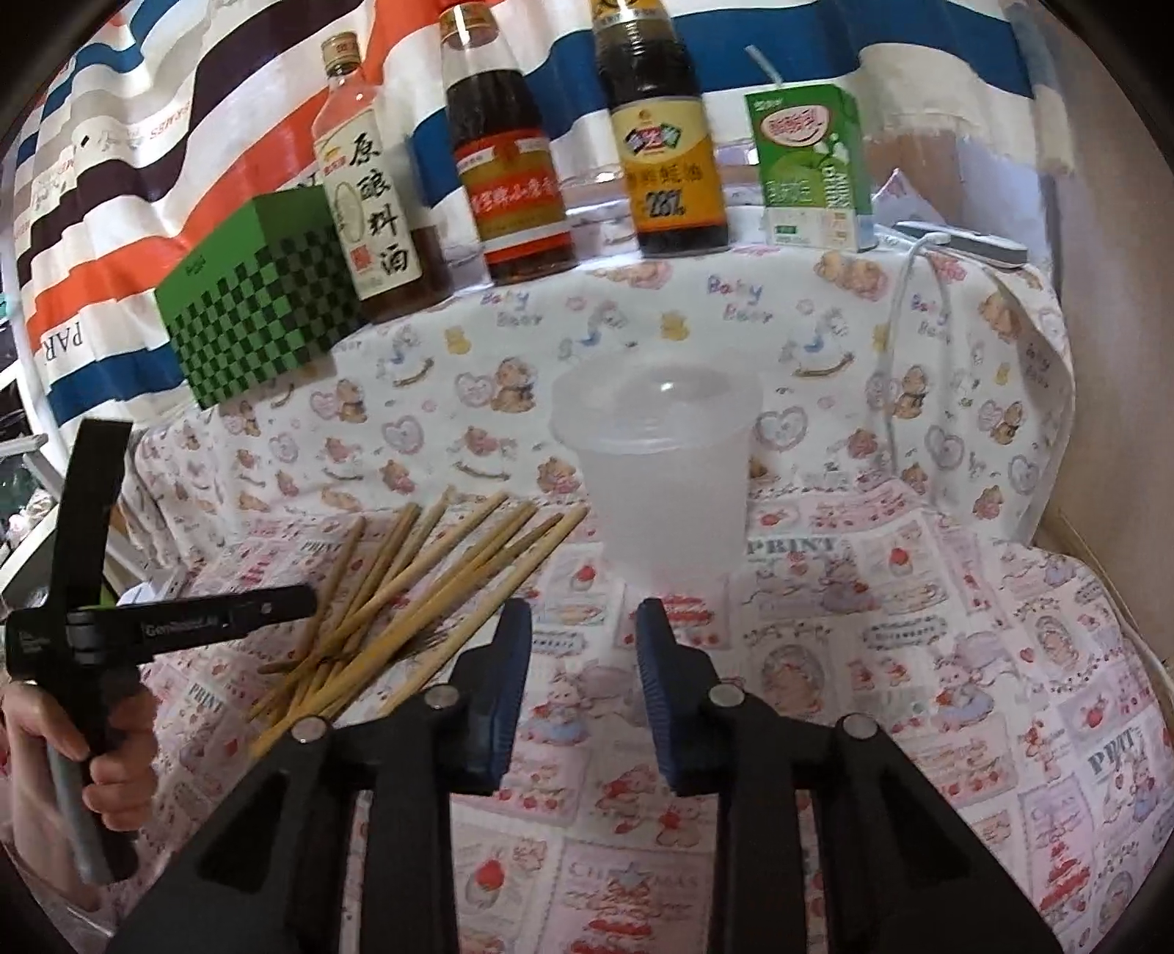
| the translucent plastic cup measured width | 0.07 m. |
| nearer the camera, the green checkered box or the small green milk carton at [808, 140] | The small green milk carton. |
